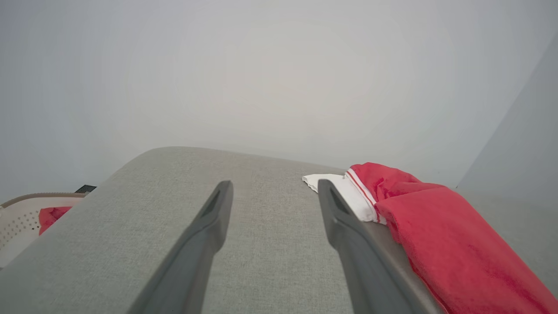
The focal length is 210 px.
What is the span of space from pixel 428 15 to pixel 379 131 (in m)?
0.308

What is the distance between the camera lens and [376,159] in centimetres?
68.6

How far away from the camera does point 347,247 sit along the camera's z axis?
0.229 feet

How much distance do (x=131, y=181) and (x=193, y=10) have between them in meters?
0.400

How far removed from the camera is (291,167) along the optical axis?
1.459 feet

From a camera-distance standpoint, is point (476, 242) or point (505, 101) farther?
point (505, 101)

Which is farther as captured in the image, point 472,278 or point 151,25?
point 151,25

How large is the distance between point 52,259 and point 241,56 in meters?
0.502

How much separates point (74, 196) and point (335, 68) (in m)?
0.820

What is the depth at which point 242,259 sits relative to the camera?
0.824 ft

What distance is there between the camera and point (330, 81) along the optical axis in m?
0.568

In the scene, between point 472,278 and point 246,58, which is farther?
point 246,58

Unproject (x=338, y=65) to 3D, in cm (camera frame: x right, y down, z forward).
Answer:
(15.6, -22.0, 54.7)

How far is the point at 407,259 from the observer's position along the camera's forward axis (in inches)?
10.74

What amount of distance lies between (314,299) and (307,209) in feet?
0.423

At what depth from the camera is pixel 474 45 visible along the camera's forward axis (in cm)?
52.2

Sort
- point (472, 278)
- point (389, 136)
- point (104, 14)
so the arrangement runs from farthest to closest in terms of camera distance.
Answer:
1. point (389, 136)
2. point (104, 14)
3. point (472, 278)

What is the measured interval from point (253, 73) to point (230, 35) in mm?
102

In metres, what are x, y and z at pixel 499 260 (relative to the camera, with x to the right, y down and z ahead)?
(0.249, 0.123, 0.223)

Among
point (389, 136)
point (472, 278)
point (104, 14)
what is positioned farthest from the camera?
point (389, 136)

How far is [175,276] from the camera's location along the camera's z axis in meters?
0.059

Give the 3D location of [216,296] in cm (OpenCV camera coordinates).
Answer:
(-6.2, 14.9, 21.5)

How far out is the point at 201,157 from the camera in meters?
0.447
